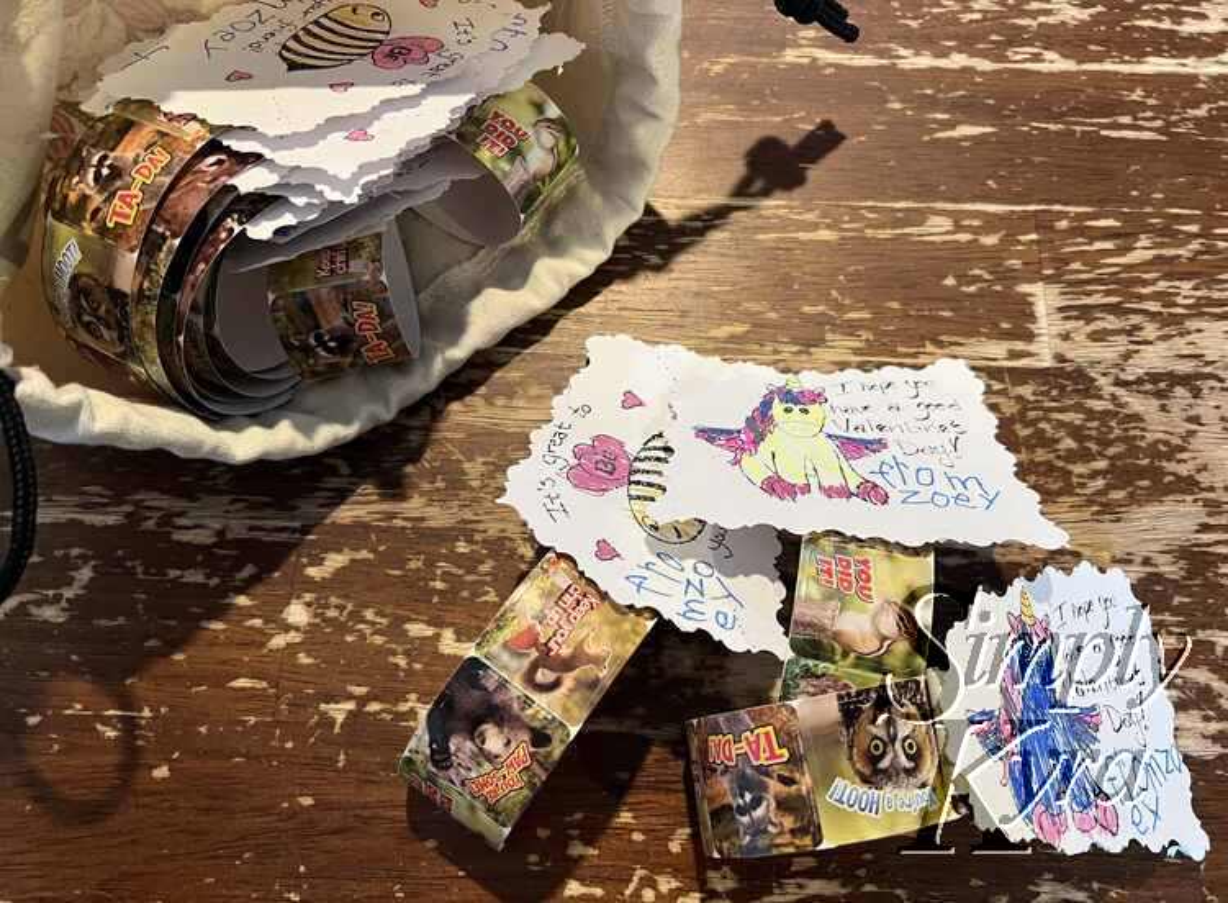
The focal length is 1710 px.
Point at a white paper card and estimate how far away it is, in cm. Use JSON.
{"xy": [847, 456], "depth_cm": 33.9}
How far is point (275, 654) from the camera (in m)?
0.34
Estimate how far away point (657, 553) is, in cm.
33.3
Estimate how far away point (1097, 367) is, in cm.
37.2
